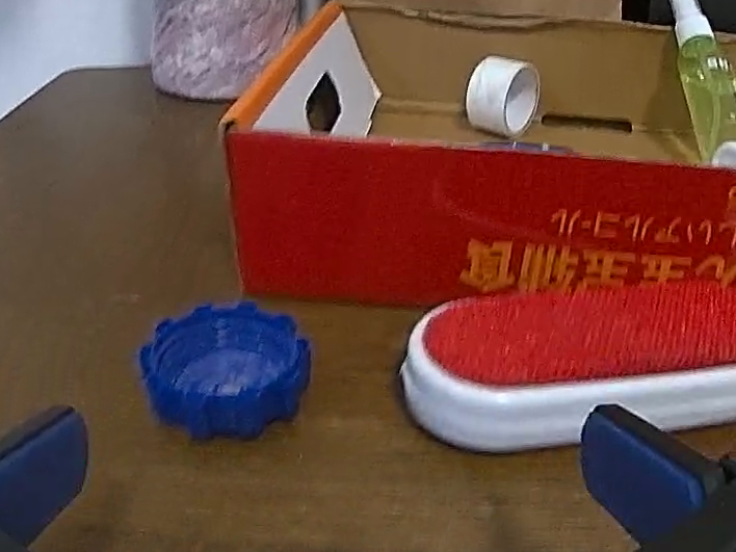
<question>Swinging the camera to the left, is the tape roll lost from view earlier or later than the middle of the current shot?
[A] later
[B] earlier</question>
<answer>B</answer>
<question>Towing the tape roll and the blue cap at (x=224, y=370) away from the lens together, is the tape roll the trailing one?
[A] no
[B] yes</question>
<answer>A</answer>
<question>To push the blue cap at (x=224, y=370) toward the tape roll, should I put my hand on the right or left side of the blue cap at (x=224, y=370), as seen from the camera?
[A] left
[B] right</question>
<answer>A</answer>
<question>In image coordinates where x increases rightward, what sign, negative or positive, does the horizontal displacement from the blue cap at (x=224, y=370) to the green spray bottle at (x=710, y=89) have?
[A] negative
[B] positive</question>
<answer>B</answer>
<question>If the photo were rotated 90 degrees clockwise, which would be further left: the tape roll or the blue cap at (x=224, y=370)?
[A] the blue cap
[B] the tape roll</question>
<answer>A</answer>
